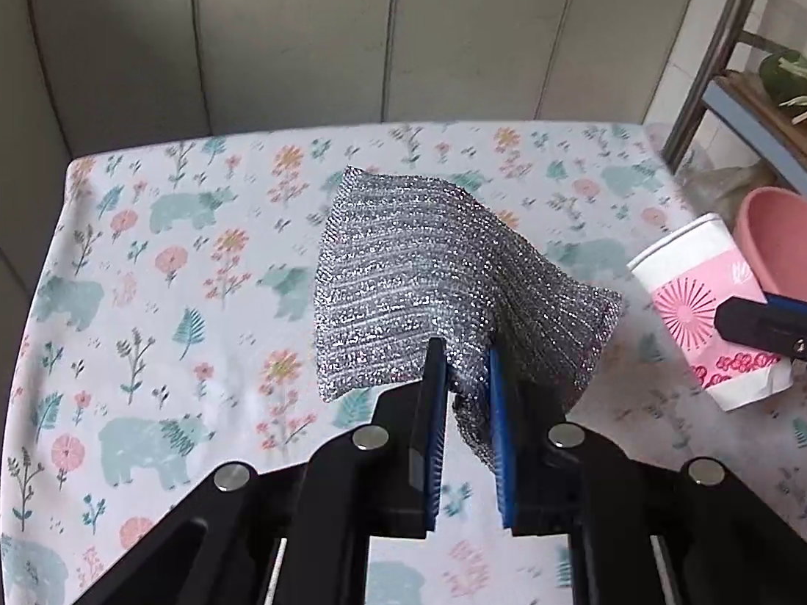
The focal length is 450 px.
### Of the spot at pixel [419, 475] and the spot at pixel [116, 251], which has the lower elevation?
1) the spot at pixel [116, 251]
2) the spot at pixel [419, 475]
1

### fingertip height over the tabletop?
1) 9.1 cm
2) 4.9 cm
1

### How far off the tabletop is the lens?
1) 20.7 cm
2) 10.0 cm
1

